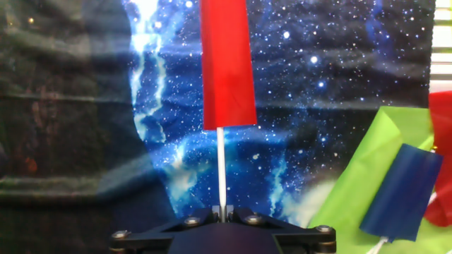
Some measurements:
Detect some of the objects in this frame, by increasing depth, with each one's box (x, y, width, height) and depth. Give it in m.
- blue flag: [359, 144, 84, 98]; 0.469 m
- green fabric: [310, 107, 142, 147]; 0.470 m
- galaxy print cloth: [123, 0, 311, 226]; 0.472 m

